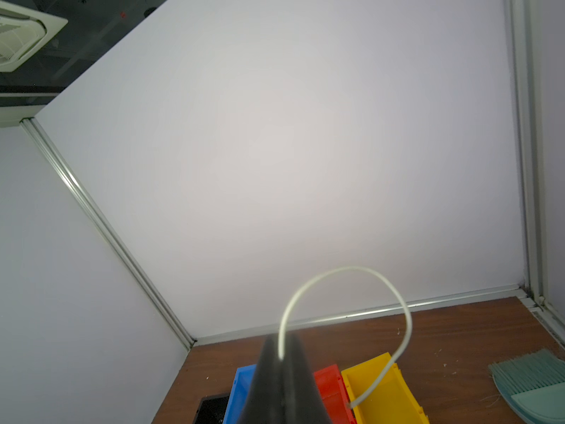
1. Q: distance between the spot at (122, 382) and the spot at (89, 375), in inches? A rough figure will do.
4 inches.
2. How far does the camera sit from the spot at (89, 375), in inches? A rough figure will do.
26 inches.
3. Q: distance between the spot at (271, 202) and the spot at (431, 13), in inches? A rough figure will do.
20 inches.
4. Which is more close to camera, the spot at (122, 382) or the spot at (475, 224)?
The spot at (475, 224).
